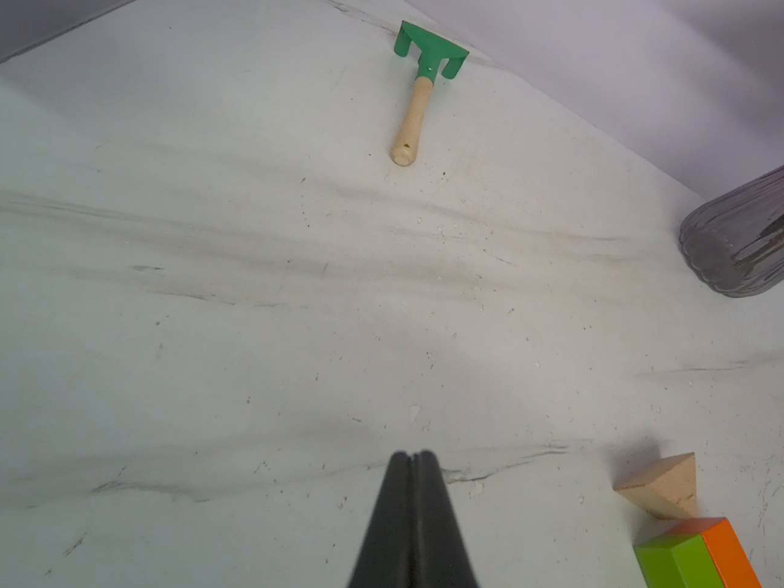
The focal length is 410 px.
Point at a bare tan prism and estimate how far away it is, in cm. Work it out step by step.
Pixel: (664, 487)
Endpoints: (617, 492), (696, 485)
Apparent span = √((696 - 617)² + (492 - 485)²) = 79 px
Actual span ≈ 5.0 cm
Depth = focal length × actual span / apparent span = 410 × 5.0 / 79 = 25.9 cm
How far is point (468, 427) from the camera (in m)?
0.27
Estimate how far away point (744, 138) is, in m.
0.49
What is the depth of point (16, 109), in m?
0.26
